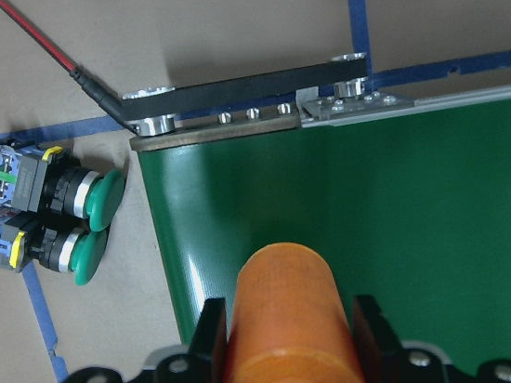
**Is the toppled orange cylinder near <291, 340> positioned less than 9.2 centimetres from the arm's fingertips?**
yes

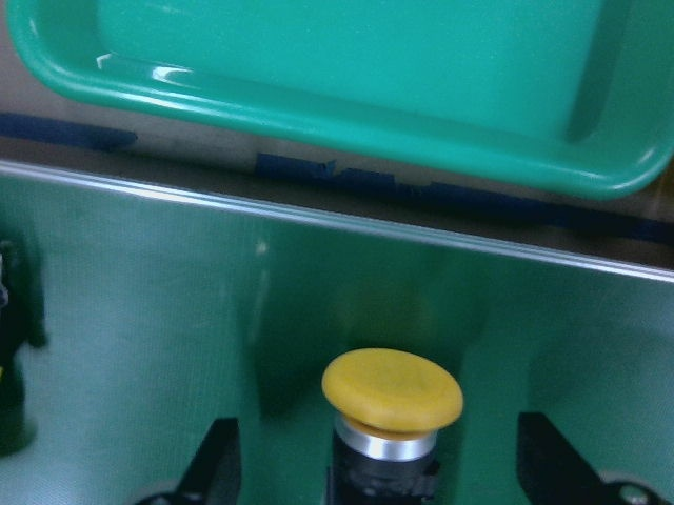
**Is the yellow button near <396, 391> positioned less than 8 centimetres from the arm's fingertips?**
yes

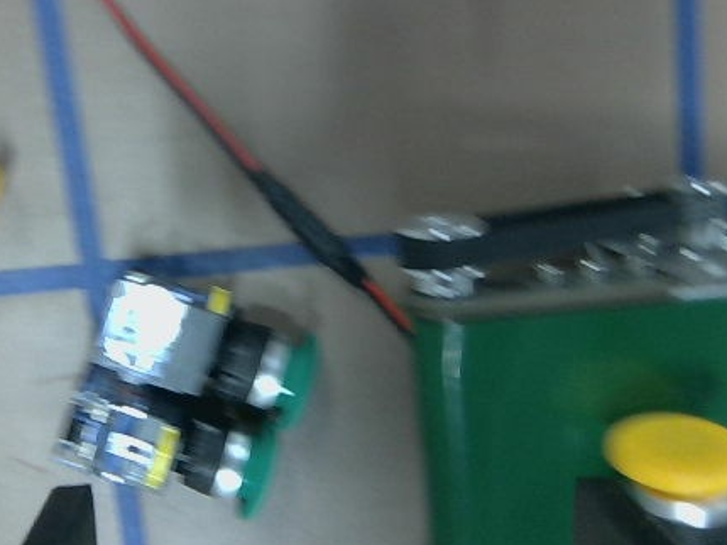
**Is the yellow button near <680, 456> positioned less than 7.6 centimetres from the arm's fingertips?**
no

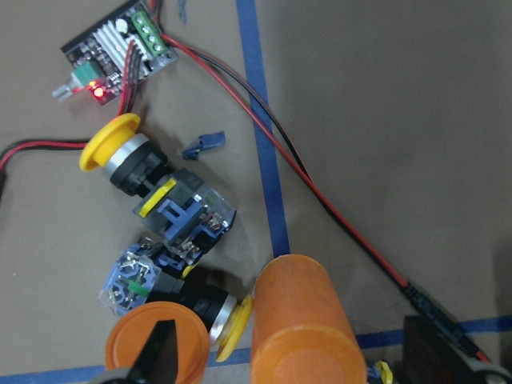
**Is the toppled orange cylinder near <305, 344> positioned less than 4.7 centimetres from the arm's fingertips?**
yes

